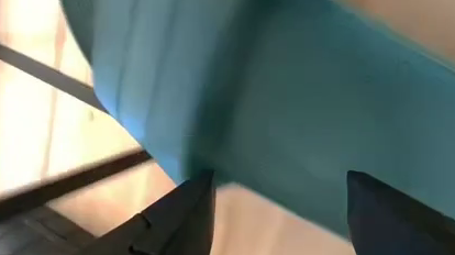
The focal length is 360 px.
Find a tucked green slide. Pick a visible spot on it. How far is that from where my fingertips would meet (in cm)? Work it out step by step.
Where the fingertips would meet: pixel (287, 188), depth ~ 11.0 cm
Tucked green slide: pixel (265, 88), depth ~ 16.5 cm
Ahead = object depth - fingertip depth = 16.5 - 11.0 = 5.5 cm
Right of the fingertips ~ -0.5 cm
Down from the fingertips ~ -3.7 cm
Straight-line distance = sqrt(ahead**2 + right**2 + down**2) = sqrt(5.5**2 + (-0.5)**2 + (-3.7)**2) = 6.6 cm
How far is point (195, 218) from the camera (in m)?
0.079
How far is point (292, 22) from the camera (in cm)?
15.6
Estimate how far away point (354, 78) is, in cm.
15.7
